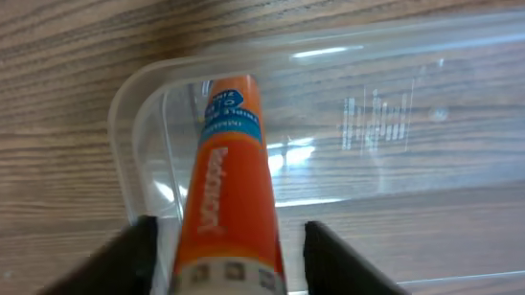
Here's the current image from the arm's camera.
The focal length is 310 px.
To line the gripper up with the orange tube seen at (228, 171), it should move 0.1 cm right and 2.0 cm up.
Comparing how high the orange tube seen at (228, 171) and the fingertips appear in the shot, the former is higher.
